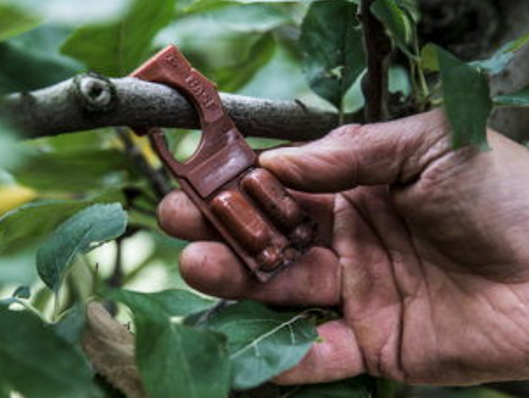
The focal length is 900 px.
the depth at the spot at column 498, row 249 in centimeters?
33.0
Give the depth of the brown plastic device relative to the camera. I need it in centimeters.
30.8
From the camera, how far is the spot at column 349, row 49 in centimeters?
31.3
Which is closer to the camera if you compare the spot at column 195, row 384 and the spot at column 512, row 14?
spot at column 195, row 384
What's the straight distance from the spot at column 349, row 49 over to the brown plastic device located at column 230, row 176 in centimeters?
6.1
